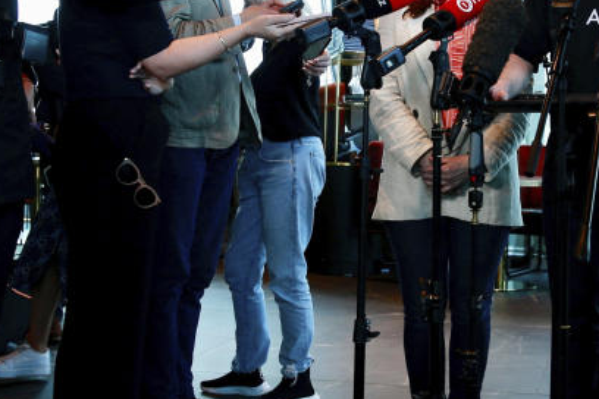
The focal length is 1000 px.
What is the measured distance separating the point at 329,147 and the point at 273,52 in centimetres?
424

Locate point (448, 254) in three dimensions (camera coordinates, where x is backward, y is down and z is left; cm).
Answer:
(-270, 15, -40)

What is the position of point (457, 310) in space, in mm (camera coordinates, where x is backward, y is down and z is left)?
(-2635, 292, -417)

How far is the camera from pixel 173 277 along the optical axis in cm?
293

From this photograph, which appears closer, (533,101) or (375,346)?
(533,101)

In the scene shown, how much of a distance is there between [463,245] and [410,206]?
0.58 ft

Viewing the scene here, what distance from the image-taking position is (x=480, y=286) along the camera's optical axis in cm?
259

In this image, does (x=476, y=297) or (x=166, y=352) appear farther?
(x=166, y=352)

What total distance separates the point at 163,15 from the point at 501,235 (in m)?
1.05

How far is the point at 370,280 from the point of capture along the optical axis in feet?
22.2

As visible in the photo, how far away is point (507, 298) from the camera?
5954 mm

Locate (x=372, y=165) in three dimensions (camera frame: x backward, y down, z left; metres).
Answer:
(-7.26, -0.25, -0.53)

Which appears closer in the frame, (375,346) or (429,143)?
(429,143)

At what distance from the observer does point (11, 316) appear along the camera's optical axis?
4010 millimetres

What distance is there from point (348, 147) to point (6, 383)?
178 centimetres

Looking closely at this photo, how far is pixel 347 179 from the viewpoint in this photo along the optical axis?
6.91 metres

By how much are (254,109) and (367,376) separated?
4.56ft

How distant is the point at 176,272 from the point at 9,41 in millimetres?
969

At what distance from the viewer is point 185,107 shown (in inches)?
112

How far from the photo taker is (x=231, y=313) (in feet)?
18.3

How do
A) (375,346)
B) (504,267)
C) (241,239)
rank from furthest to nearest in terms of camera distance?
(504,267), (375,346), (241,239)

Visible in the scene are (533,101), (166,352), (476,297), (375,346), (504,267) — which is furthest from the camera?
(504,267)

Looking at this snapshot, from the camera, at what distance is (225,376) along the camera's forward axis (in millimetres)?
3768
